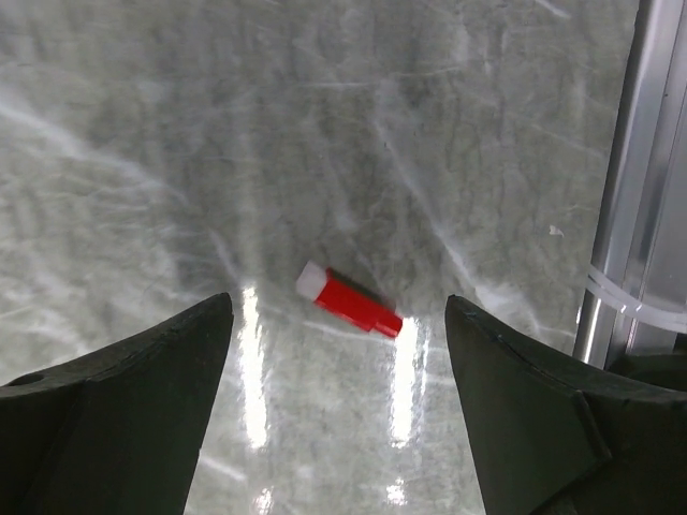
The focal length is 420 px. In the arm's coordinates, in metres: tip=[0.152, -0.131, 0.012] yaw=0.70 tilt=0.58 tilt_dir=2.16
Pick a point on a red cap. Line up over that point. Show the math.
Red cap: at (349, 302)
Spot straight below the gripper: (336, 307)
Offset right in the picture ~ 0.005 m
Offset up in the picture ~ 0.004 m
Picture right, in the arm's axes = (cos(yaw), sin(yaw)) = (cos(0.70), sin(0.70)) = (0.765, 0.644)
Picture up, in the arm's axes = (-sin(yaw), cos(yaw)) = (-0.644, 0.765)
Move = offset right * picture right + offset up * picture up = 0.005 * (0.765, 0.644) + 0.004 * (-0.644, 0.765) = (0.001, 0.006) m
Goal = tip + move = (0.152, -0.131) + (0.001, 0.006) = (0.153, -0.125) m
Distance to move = sqrt(0.001**2 + 0.006**2) = 0.006 m
Already lined up (within 0.02 m)? 0.006 < 0.02, so yes
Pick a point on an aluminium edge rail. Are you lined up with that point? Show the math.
Aluminium edge rail: at (633, 182)
Spot straight below the gripper: (336, 307)
Offset right in the picture ~ 0.110 m
Offset up in the picture ~ 0.042 m
Picture right, in the arm's axes = (cos(yaw), sin(yaw)) = (cos(0.70), sin(0.70)) = (0.765, 0.644)
Picture up, in the arm's axes = (-sin(yaw), cos(yaw)) = (-0.644, 0.765)
Move = offset right * picture right + offset up * picture up = 0.110 * (0.765, 0.644) + 0.042 * (-0.644, 0.765) = (0.057, 0.103) m
Goal = tip + move = (0.152, -0.131) + (0.057, 0.103) = (0.209, -0.028) m
Distance to move = sqrt(0.057**2 + 0.103**2) = 0.118 m
Lined up (within 0.02 m)? 0.118 >= 0.02, so no
